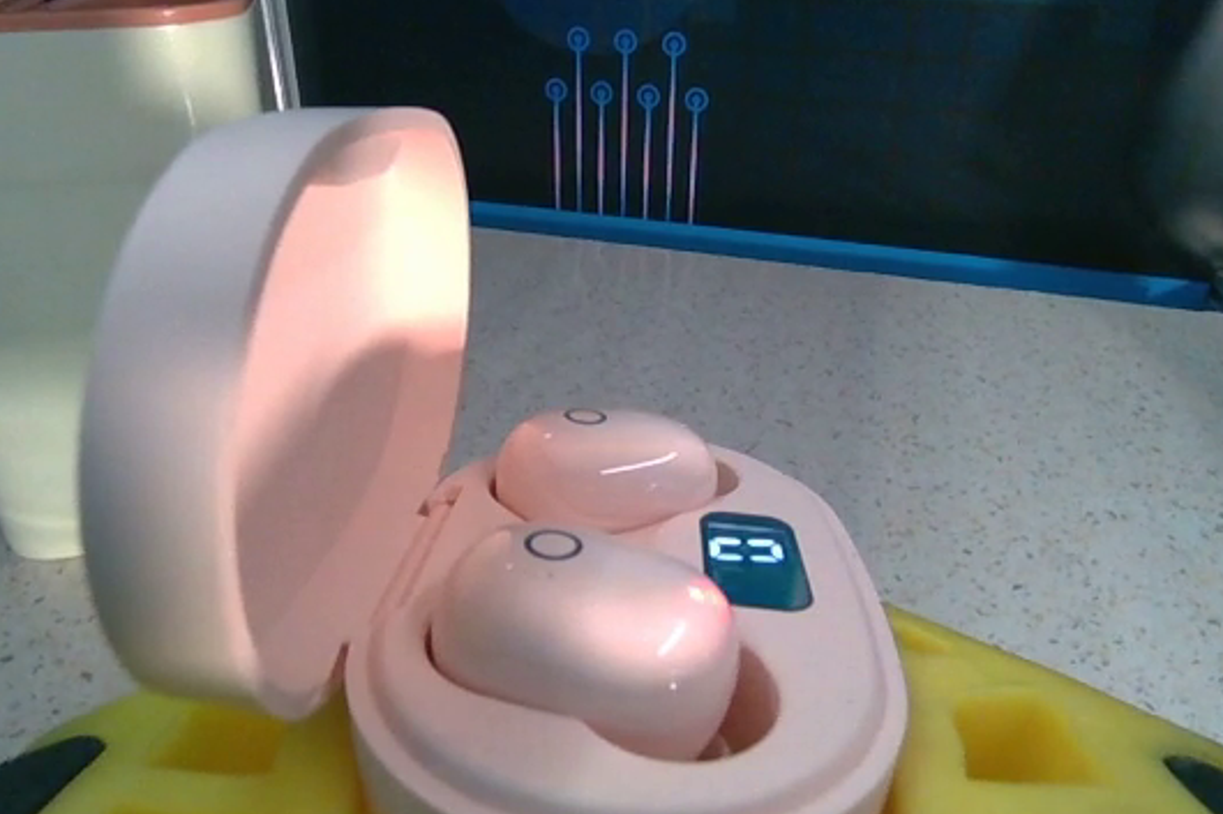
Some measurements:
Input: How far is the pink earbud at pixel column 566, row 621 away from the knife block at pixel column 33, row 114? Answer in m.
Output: 0.288 m
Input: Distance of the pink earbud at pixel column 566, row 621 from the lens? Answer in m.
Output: 0.058 m
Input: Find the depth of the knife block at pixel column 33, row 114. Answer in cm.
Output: 27.2 cm
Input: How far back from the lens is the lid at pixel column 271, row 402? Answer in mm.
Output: 64 mm
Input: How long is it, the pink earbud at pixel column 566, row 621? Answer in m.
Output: 0.021 m
